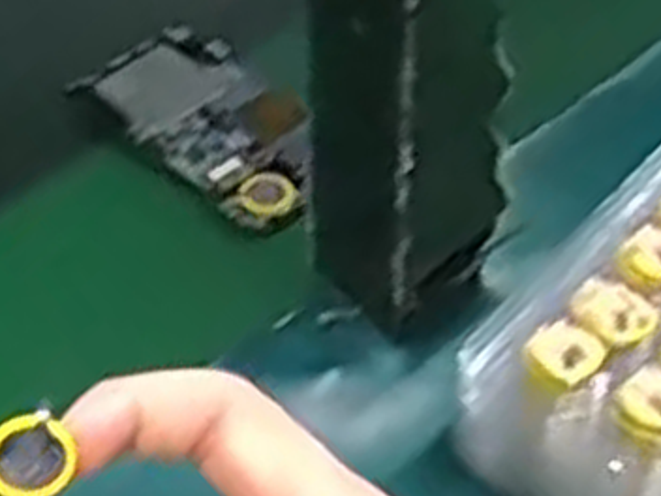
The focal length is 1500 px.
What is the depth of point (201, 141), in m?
0.614
